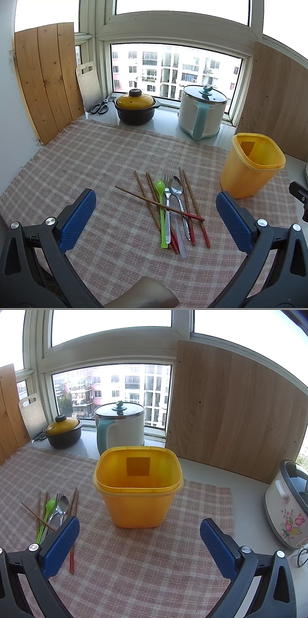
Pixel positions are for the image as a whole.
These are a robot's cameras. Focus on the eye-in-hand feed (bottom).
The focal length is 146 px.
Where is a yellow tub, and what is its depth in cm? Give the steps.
Pixel: (139, 495)
Edge pixels: (95, 488), (183, 485)
Span in pixels = √((183 − 95)² + (488 − 485)²) = 88 px
Real span ≈ 13.3 cm
Depth = focal length × real span ÷ span in pixels = 146 × 13.3 ÷ 88 = 22.1 cm
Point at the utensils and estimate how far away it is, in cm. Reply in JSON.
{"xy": [54, 511], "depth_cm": 32.3}
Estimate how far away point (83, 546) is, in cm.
26.6
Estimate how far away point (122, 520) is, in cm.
27.6
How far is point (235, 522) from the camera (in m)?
0.31
